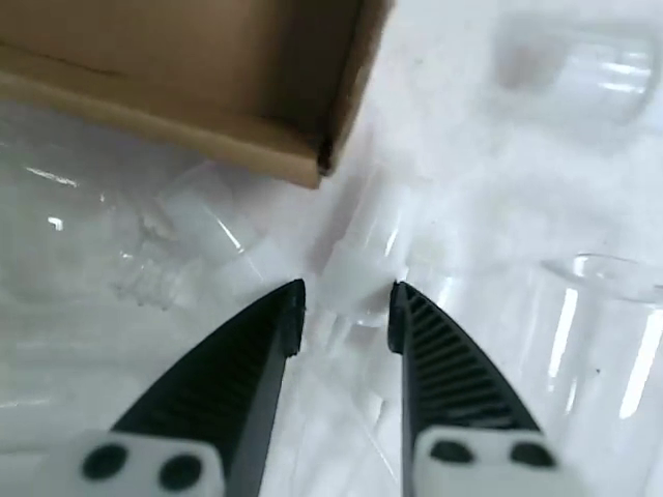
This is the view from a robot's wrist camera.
ok so point (199, 194) and point (222, 347), which one is further away from the camera in this shot point (199, 194)
the camera and point (35, 161) less than 7.4 cm apart? no
Point (119, 278) is how far from the camera, in centimetres? 14.5 cm
Point (392, 151) — depth, in centimetres? 13.3 cm
Give the depth of point (49, 345) relative to the camera. [centimetres] 15.3 cm
